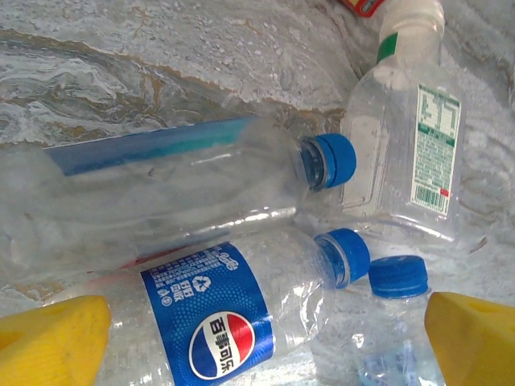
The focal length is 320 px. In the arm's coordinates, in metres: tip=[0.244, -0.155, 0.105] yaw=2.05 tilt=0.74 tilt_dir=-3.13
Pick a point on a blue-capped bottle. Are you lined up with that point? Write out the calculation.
Blue-capped bottle: pixel (93, 205)
Going straight down, the gripper lands at: (233, 298)
Gap right in the picture ≈ -0.059 m
Gap up in the picture ≈ 0.041 m
Picture right, in the arm's axes = (cos(yaw), sin(yaw)) = (cos(2.05), sin(2.05)) = (-0.461, 0.887)
Picture up, in the arm's axes = (-sin(yaw), cos(yaw)) = (-0.887, -0.461)
Move = gap right * picture right + gap up * picture up = -0.059 * (-0.461, 0.887) + 0.041 * (-0.887, -0.461) = (-0.009, -0.071) m
New position = tip + move = (0.244, -0.155) + (-0.009, -0.071) = (0.235, -0.226) m
Length of the move = sqrt((-0.009)^2 + (-0.071)^2) = 0.072 m
Lined up (within 0.02 m)? 0.072 >= 0.02, so no
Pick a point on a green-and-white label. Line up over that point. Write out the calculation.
Green-and-white label: pixel (438, 110)
Going straight down, the gripper lands at: (233, 298)
Gap right in the picture ≈ 0.113 m
Gap up in the picture ≈ 0.096 m
Picture right, in the arm's axes = (cos(yaw), sin(yaw)) = (cos(2.05), sin(2.05)) = (-0.461, 0.887)
Picture up, in the arm's axes = (-sin(yaw), cos(yaw)) = (-0.887, -0.461)
Move = gap right * picture right + gap up * picture up = 0.113 * (-0.461, 0.887) + 0.096 * (-0.887, -0.461) = (-0.137, 0.056) m
New position = tip + move = (0.244, -0.155) + (-0.137, 0.056) = (0.107, -0.099) m
Length of the move = sqrt((-0.137)^2 + 0.056^2) = 0.148 m
Lined up to begin with (within 0.02 m)? 0.148 >= 0.02, so no
